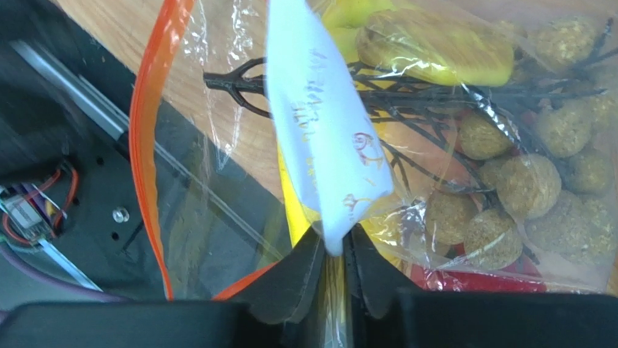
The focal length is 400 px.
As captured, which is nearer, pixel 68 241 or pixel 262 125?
pixel 262 125

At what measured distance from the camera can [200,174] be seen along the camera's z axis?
0.288 metres

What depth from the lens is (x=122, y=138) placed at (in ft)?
0.977

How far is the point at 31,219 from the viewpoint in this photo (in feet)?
1.068

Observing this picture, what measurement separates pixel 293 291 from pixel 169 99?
0.233 m

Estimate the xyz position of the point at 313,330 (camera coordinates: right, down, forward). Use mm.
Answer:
(1, 30, 74)

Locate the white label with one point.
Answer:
(322, 133)

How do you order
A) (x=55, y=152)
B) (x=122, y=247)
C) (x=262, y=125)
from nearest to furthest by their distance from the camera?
(x=262, y=125) → (x=55, y=152) → (x=122, y=247)

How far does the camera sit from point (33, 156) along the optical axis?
28.1 centimetres

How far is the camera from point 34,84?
0.299 m

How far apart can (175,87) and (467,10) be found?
19.5 cm

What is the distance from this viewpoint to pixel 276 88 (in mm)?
110

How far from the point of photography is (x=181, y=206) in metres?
0.297

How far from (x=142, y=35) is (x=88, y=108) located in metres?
0.068

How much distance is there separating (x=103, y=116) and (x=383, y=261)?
0.267 metres

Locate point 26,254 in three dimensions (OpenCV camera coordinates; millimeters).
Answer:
(-234, 67, 339)

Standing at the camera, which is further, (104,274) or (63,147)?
(104,274)

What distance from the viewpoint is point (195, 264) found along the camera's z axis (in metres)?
0.301
